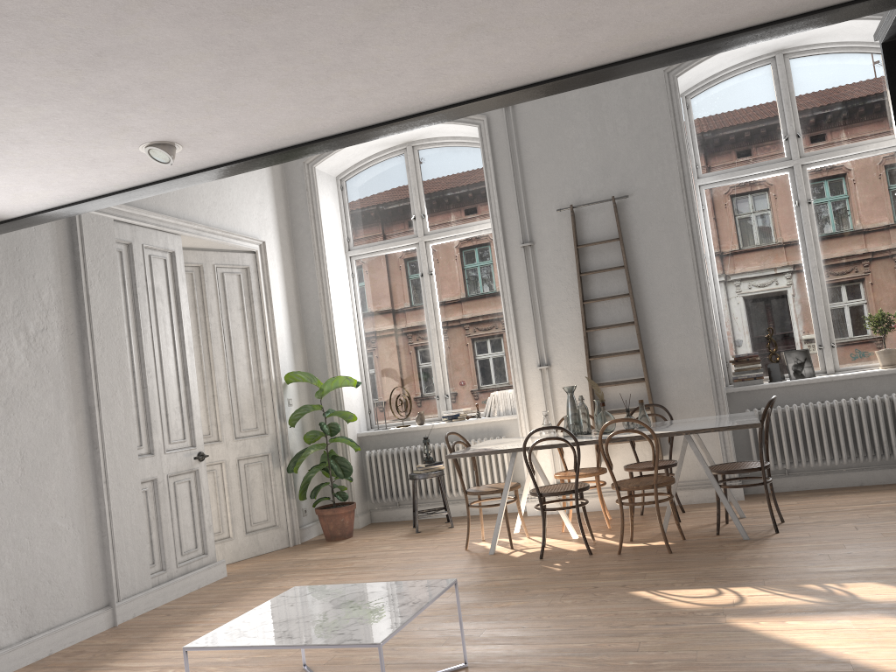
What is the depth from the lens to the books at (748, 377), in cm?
695.2
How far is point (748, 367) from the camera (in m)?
6.96
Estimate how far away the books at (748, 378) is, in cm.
695.1
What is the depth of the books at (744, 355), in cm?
698.3
